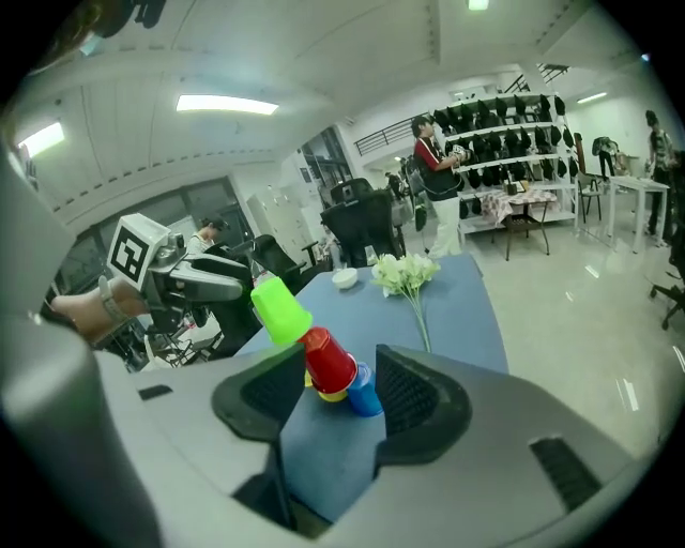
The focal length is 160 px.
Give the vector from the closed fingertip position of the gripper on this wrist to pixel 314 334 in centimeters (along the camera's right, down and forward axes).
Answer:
(-3.0, 3.7, 10.0)

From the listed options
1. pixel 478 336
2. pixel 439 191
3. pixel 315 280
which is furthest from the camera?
pixel 439 191

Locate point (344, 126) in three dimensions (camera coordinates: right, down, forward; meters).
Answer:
(0.096, -4.688, 4.354)

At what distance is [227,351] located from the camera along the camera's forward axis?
92.9 centimetres

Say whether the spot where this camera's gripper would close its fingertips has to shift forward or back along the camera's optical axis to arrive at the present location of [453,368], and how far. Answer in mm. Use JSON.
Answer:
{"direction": "back", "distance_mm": 52}

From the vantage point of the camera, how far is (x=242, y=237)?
3.025 metres

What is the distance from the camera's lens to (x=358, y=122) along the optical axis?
4157mm

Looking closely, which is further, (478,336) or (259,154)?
(259,154)

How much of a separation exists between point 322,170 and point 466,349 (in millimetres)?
5584

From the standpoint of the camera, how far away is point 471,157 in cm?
151.1

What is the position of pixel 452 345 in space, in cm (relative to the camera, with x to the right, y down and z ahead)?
(21.3, 14.9, 25.7)

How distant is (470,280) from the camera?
378mm

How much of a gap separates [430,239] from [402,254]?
1.504 metres

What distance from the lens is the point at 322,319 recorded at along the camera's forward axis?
49.8 cm

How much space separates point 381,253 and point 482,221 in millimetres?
1810

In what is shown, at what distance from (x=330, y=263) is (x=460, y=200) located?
198.3cm

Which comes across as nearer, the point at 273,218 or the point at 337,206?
the point at 337,206

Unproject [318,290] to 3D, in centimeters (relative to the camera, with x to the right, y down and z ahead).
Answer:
(-10.0, 10.0, 69.6)

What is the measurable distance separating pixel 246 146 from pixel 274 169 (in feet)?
3.156

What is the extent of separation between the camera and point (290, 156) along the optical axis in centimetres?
381.1

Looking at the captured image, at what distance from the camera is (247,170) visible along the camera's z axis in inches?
112.94

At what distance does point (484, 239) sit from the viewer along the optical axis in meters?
1.852

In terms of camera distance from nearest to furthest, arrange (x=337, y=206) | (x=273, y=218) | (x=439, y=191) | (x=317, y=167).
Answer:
(x=337, y=206)
(x=439, y=191)
(x=273, y=218)
(x=317, y=167)

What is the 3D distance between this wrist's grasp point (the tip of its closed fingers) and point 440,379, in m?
0.073

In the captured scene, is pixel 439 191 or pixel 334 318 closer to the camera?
pixel 334 318

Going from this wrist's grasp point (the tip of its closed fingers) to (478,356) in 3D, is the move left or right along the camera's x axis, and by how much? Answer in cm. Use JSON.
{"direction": "right", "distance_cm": 24.8}

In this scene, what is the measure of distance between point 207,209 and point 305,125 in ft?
8.223
